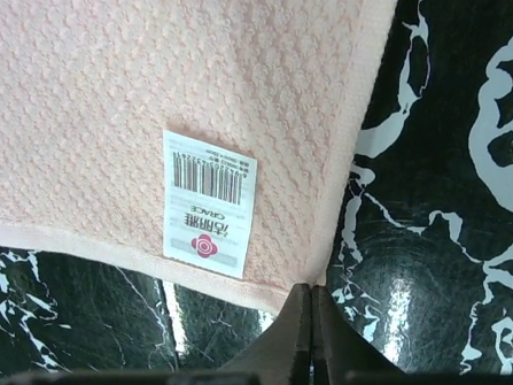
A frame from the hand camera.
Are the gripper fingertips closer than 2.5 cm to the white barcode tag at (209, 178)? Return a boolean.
False
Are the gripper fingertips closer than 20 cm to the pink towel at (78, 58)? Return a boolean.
True
